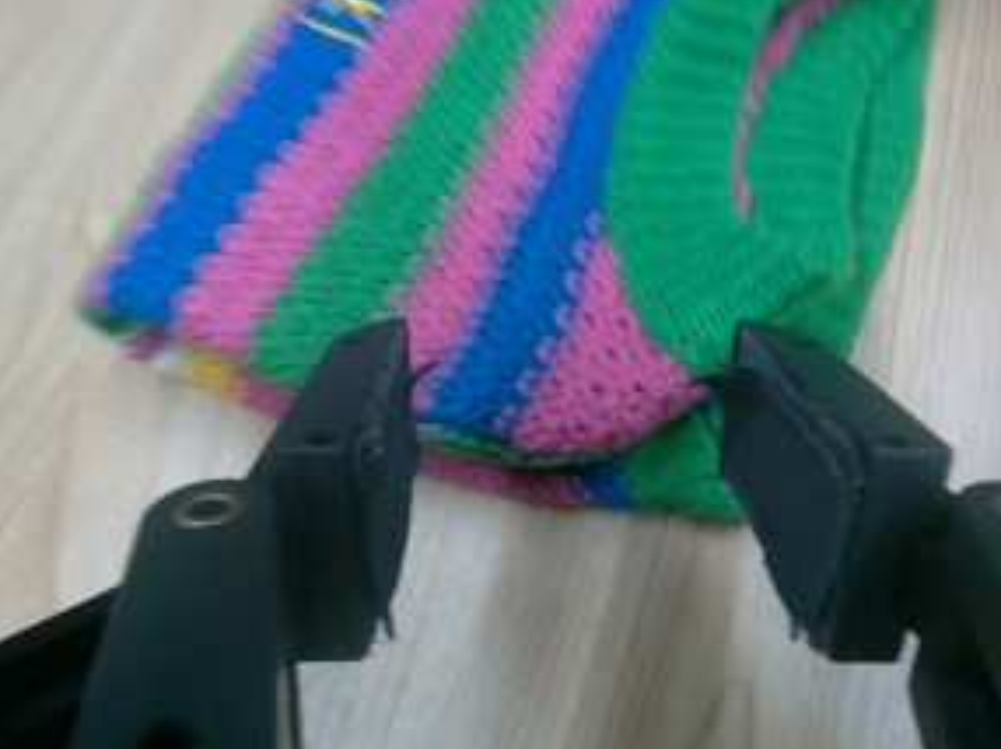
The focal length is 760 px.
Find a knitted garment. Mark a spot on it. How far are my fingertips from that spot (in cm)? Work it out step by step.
Where the fingertips would meet: at (579, 442), depth ~ 11.4 cm
Knitted garment: at (572, 166), depth ~ 14.1 cm
Forward = object depth - fingertip depth = 14.1 - 11.4 = 2.7 cm
Right of the fingertips ~ 0.1 cm
Down from the fingertips ~ -5.0 cm
Distance = sqrt(forward**2 + right**2 + down**2) = sqrt(2.7**2 + 0.1**2 + (-5.0)**2) = 5.7 cm
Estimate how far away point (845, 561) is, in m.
0.078
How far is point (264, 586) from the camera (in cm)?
6.3
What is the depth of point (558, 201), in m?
0.138
